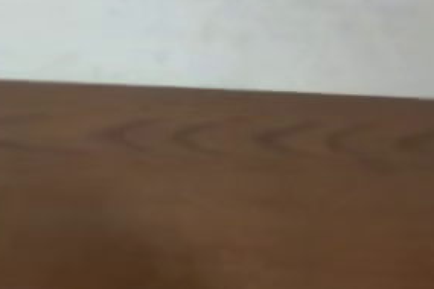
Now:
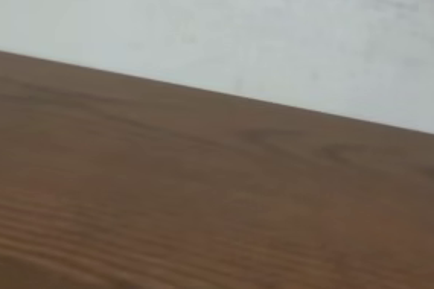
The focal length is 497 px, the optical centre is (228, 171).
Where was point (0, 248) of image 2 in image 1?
out of view
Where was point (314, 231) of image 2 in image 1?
[171, 230]
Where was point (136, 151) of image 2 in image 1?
[15, 179]
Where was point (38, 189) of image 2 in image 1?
out of view
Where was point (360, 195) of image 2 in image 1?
[207, 181]
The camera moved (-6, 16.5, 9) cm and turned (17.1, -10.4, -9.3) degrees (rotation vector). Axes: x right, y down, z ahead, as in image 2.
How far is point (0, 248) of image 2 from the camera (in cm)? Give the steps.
In image 1: out of view, so can't triangulate
Depth by eye ≈ 33.7 cm
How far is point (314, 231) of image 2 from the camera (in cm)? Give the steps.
In image 1: (171, 230)
Lens distortion: small
With the camera's turn undone = (171, 230) rotated by (-17.1, 10.4, 9.3) degrees = (239, 386)
Disparity in y = 386 - 231 = 155 px
Pixels from centre = 386 - 171 = 215 px
Depth = (focal length * move down - pixels from centre * move ahead) / disparity = (497 * 16.5 - 215 * 9) / 155 = (8200.5 - 1935) / 155 = 6265.5 / 155 = 40.4 cm
